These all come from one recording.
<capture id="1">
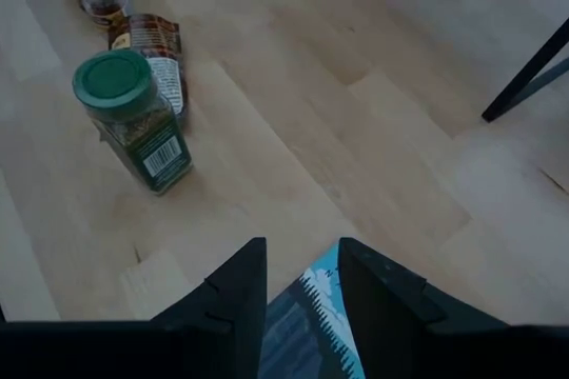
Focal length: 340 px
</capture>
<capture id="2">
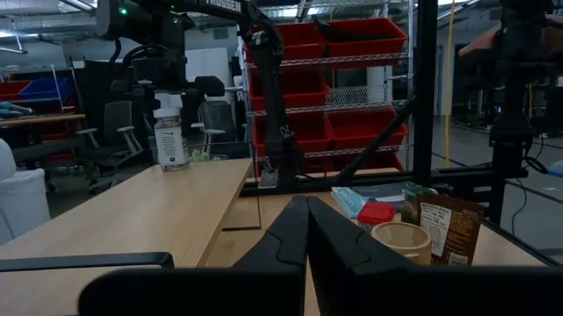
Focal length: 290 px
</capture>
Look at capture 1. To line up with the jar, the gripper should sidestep left.
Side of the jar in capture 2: left.
